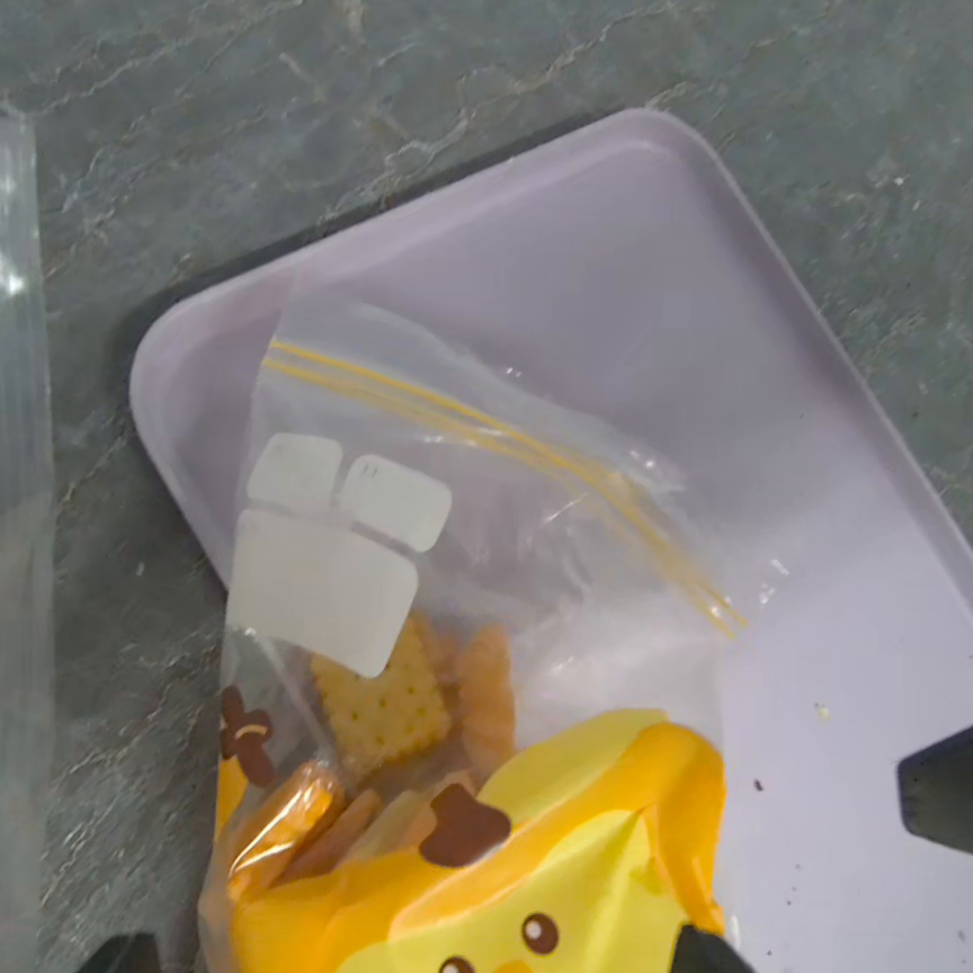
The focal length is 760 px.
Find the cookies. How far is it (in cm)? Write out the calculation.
Location: (375, 706)
Opposite edges: (327, 725), (441, 676)
Apparent span = sqrt((441 - 327)**2 + (725 - 676)**2) = 124 px
Real span ~ 3.2 cm
Depth = focal length * real span / apparent span = 760 * 3.2 / 124 = 19.6 cm
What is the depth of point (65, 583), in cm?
21.7
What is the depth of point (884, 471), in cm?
32.5
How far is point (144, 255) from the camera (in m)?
0.25
